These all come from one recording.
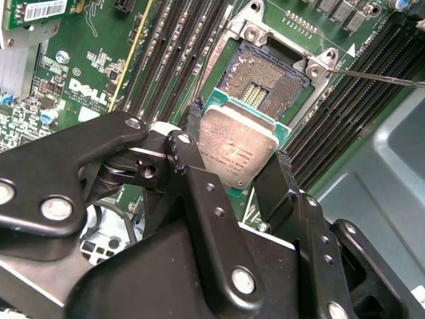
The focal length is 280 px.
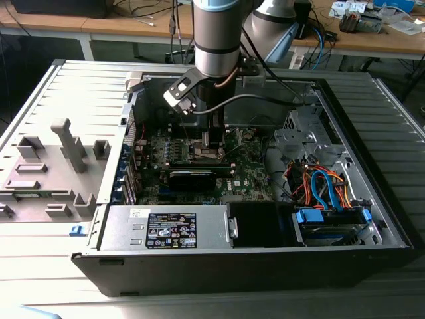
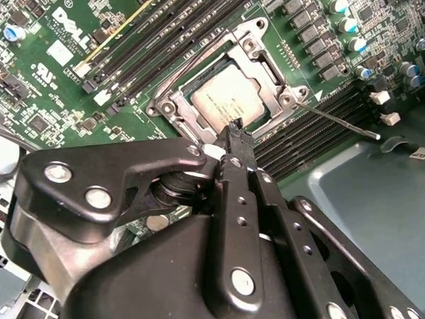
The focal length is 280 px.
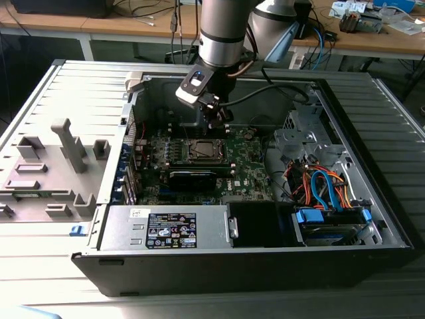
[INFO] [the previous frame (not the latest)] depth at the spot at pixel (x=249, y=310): 60 millimeters
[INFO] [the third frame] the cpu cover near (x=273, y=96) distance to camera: 197 millimeters
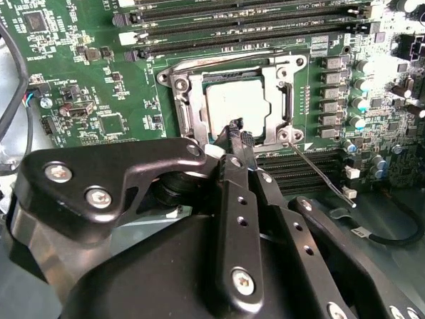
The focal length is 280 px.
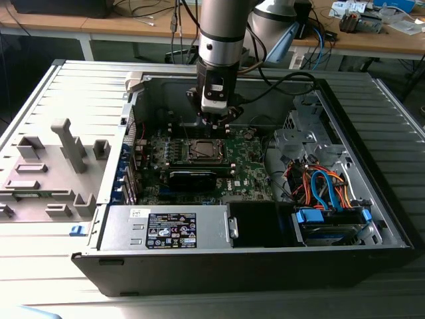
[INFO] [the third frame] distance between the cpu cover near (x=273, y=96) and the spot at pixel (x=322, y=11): 60 millimeters
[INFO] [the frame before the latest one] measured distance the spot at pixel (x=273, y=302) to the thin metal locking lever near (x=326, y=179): 182 millimeters
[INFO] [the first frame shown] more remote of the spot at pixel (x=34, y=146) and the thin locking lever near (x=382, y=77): the thin locking lever near (x=382, y=77)
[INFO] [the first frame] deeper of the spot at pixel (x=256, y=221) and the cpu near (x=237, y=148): the spot at pixel (x=256, y=221)
